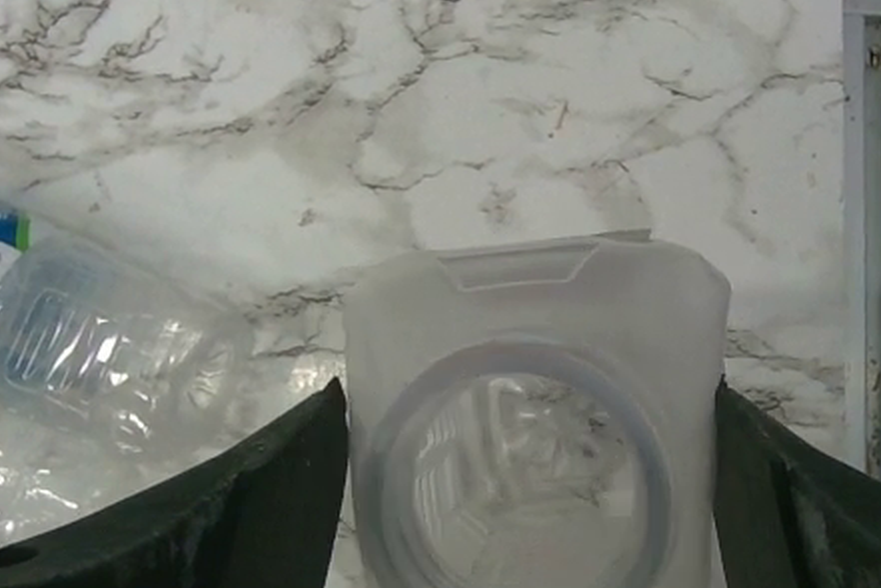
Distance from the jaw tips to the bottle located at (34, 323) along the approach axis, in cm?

8.1

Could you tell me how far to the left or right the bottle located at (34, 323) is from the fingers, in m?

0.166 left

